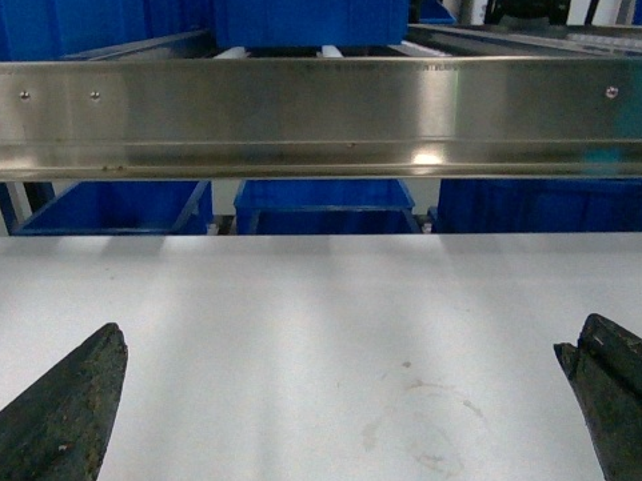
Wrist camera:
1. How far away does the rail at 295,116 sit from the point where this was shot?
43.5 cm
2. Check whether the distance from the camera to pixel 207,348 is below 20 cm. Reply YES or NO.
NO
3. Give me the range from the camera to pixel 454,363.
39.1 cm
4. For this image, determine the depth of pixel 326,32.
89.9 cm
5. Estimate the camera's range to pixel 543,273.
48.9 cm
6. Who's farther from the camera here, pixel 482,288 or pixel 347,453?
Pixel 482,288
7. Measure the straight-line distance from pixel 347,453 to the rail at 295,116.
25.6 cm
